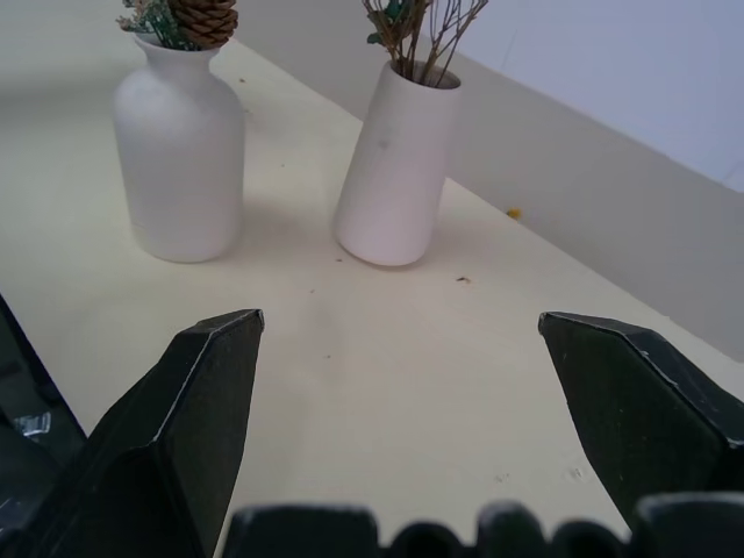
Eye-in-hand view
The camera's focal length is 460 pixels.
**Question:** Is the tall vase at (179,127)'s width bigger than 6.3 inches?
**Answer:** nope

**Question:** Longest visible extent of the tall vase at (179,127)? Reply in plain English.
**Answer:** Approximately 5.3 inches.

**Question:** In three-dimensional space, how far apart are the tall vase at (179,127) and the brown cone at (207,22)? Reply in plain English.
**Answer:** Around 2.3 inches, point to point.

